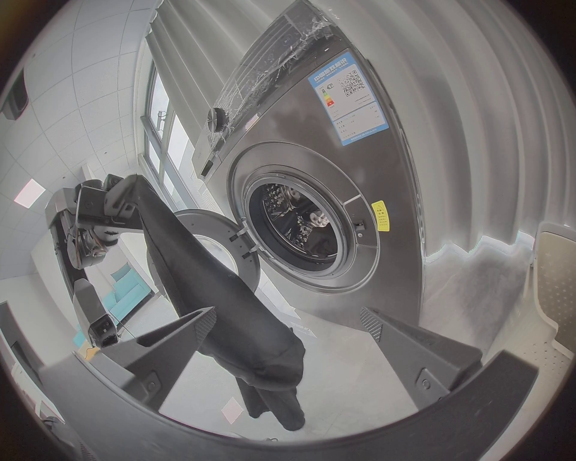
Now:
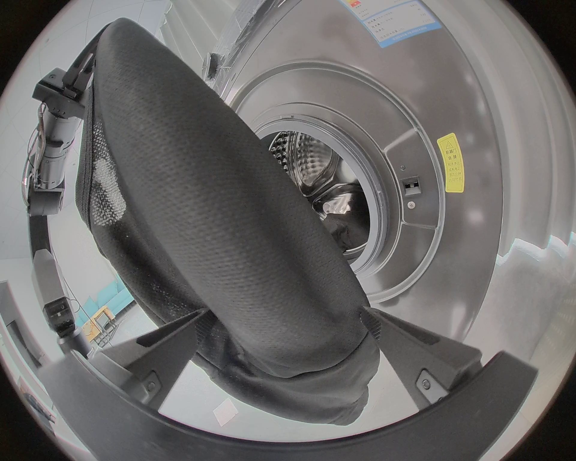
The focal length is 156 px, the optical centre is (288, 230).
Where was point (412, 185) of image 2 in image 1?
[360, 224]
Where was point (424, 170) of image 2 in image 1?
[366, 218]
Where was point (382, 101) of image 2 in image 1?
[341, 177]
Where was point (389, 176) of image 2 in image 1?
[346, 218]
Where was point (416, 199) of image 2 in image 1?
[362, 232]
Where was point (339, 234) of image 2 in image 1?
[322, 243]
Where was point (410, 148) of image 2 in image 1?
[358, 205]
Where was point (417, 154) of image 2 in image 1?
[361, 208]
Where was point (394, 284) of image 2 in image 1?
[358, 280]
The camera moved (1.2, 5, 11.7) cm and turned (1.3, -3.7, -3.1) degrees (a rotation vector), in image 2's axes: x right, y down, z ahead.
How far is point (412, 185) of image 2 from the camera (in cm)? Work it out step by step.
Match in image 1: (360, 224)
Lens distortion: too large to triangulate
Depth ≈ 13.3 cm
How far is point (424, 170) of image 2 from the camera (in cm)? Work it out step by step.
Match in image 1: (366, 218)
Lens distortion: too large to triangulate
Depth ≈ 11.6 cm
